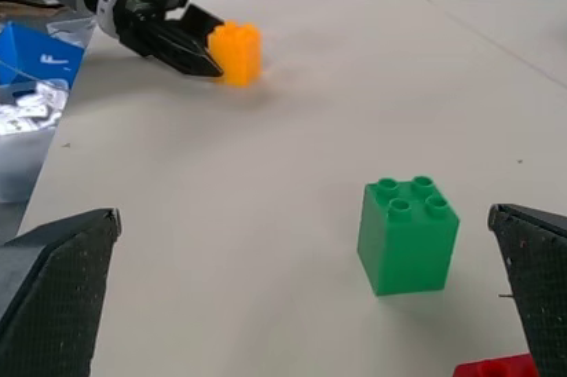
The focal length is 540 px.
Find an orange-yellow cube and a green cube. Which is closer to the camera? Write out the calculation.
Orange-yellow cube: pixel (233, 44), depth ~ 41.1 cm
Green cube: pixel (408, 233), depth ~ 21.6 cm
Depths: 21.6 < 41.1
Answer: green cube
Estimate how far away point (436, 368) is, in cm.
19.9
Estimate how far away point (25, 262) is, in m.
0.074
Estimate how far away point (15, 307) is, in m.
0.065
